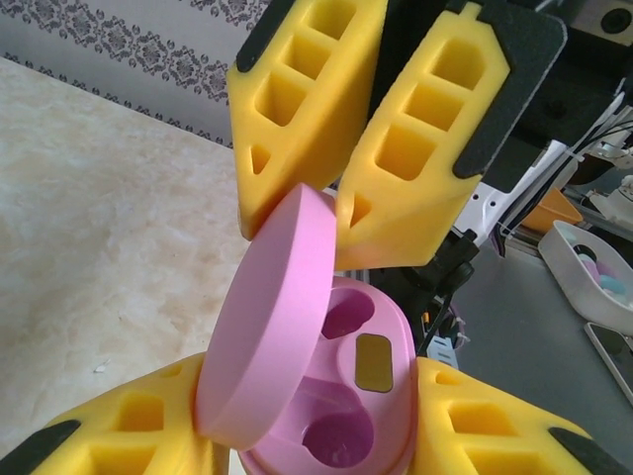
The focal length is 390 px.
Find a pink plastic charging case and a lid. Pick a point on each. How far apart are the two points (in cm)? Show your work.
Pink plastic charging case: at (271, 376), depth ≈ 5.8 cm
Lid: at (264, 338), depth ≈ 5.6 cm
Offset in the image plane ≈ 0.6 cm
Depth offset = 5.8 - 5.6 = 0.2 cm
Straight-line distance = sqrt(offset in the image plane^2 + depth offset^2) = sqrt(0.6^2 + 0.2^2) = 0.6 cm
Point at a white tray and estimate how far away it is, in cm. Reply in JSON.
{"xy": [586, 296], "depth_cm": 67.5}
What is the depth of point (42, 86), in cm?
59.5
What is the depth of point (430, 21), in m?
0.106
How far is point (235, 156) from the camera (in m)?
0.088
